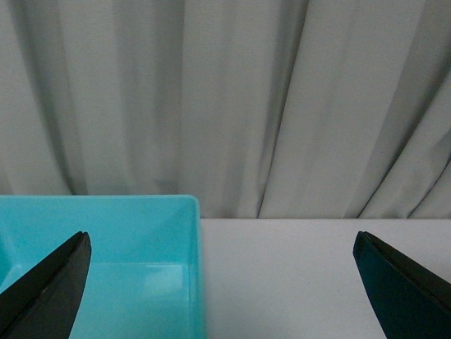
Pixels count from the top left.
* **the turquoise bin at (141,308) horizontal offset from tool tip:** 6.1 centimeters to the left
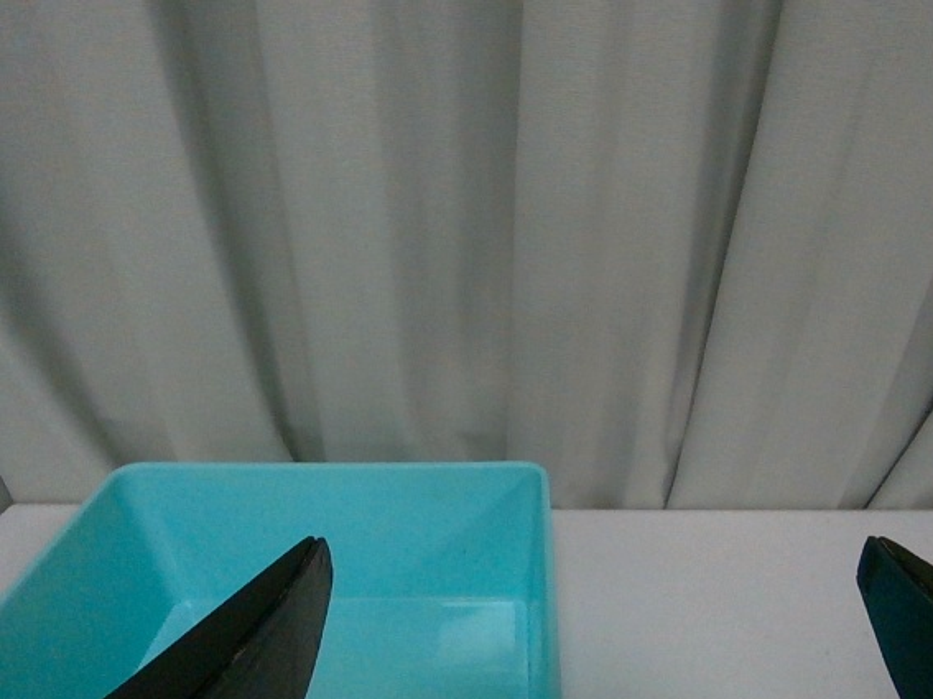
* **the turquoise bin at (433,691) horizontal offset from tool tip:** 6.1 centimeters to the left
